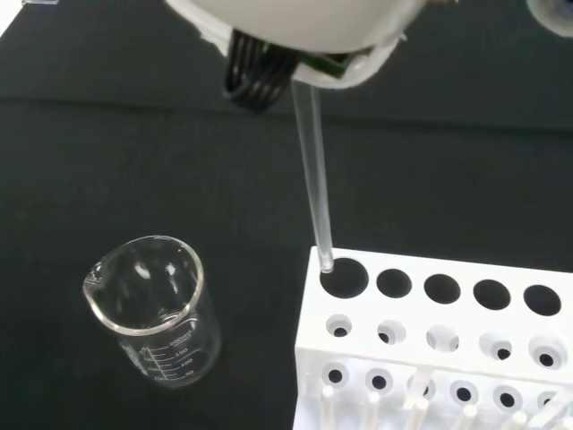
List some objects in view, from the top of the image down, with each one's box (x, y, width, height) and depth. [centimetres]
1. glass beaker: [83, 236, 138, 152], 38.7 cm
2. white test tube rack: [294, 248, 279, 182], 31.5 cm

